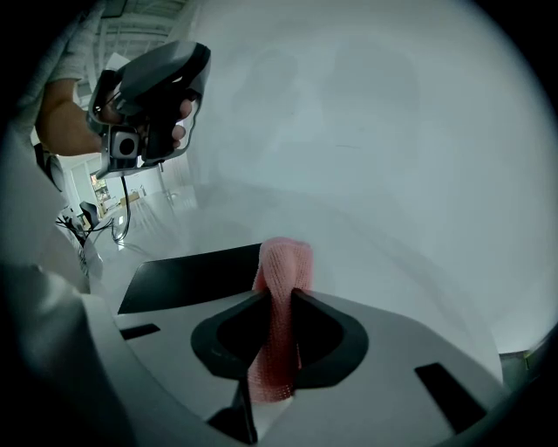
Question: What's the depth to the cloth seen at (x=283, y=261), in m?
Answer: about 0.101 m

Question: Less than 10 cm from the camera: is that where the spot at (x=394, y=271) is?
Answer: no

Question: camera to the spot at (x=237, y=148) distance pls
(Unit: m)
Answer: about 0.471 m

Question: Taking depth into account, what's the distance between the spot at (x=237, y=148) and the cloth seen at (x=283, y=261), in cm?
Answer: about 52.0 cm

